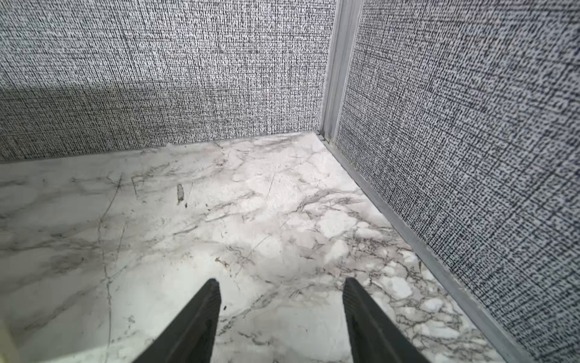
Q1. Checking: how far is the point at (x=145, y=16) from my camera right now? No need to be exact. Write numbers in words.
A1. Thirty-four centimetres.

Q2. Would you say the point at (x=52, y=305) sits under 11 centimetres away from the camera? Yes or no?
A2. No.

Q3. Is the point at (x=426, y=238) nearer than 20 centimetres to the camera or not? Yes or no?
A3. No.

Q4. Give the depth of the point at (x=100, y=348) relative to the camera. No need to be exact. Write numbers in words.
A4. Seventeen centimetres.

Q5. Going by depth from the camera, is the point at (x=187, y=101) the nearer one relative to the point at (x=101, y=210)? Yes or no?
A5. No.

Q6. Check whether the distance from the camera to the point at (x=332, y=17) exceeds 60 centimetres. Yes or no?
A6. No.

